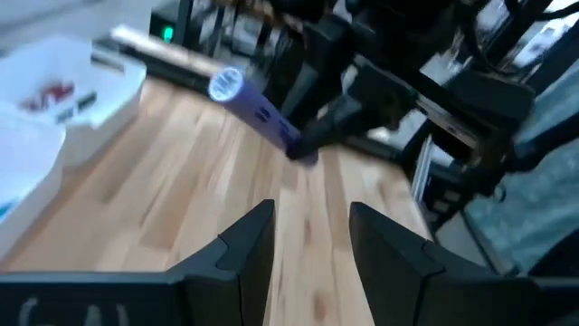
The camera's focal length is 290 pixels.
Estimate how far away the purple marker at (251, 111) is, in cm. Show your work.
Actual size: about 1.6 cm
Opposite edges: (242, 120), (265, 98)
Size in the image = sqrt((265 - 242)^2 + (120 - 98)^2) = 32 px
Distance = focal length * actual size / size in the image = 290 * 1.6 / 32 = 14.5 cm
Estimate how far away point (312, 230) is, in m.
0.467
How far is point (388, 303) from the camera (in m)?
0.077
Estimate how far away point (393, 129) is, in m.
0.199
